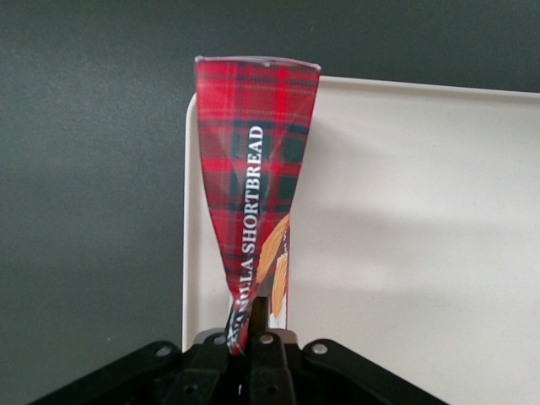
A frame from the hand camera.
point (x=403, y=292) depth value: 25 cm.
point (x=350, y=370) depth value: 10 cm.
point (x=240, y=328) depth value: 11 cm.
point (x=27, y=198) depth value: 22 cm.
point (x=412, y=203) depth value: 24 cm.
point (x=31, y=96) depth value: 21 cm.
